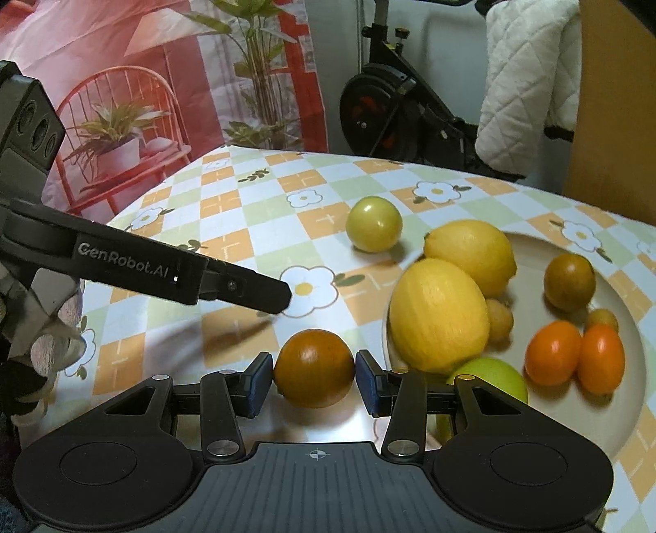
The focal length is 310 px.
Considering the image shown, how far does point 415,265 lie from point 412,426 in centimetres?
11.3

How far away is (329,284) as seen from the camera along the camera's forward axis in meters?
0.24

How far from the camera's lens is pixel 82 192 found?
68.5 centimetres

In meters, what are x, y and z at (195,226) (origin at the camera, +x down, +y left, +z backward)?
(-0.072, 0.142, -0.339)

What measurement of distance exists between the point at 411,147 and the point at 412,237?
0.96m

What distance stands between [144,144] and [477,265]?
3.029 ft

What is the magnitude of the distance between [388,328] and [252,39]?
984mm

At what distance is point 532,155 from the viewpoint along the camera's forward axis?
531 mm

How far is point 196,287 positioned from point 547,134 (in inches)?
31.36

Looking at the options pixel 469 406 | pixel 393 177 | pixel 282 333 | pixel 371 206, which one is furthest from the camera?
pixel 393 177

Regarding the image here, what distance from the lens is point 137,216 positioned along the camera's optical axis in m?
0.40

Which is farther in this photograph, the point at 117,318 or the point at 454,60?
the point at 454,60

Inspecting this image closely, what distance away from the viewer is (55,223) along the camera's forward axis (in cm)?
6.6

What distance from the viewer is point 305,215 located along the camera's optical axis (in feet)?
1.03

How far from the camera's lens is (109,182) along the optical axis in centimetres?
72.7

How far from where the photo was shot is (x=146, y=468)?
4.5 cm

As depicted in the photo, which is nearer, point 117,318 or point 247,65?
point 117,318

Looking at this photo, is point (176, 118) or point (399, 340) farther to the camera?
point (176, 118)

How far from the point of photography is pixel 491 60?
478mm

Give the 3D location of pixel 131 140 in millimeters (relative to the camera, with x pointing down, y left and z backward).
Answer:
(-427, 535, -700)

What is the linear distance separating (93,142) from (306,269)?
830mm

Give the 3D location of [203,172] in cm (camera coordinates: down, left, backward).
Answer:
(-19.6, 19.2, -47.4)

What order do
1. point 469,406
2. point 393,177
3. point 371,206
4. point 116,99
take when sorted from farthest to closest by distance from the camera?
point 116,99 > point 393,177 > point 371,206 > point 469,406
